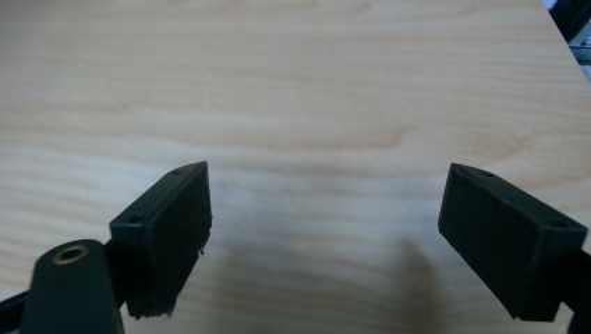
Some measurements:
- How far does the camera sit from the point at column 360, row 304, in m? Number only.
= 0.102
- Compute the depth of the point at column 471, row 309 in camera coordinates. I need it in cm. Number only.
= 10.1
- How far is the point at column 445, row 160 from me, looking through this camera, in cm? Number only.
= 12.9
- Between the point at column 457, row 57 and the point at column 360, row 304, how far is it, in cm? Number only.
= 13.7
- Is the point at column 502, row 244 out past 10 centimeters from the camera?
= nope
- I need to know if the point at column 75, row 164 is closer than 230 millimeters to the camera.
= yep
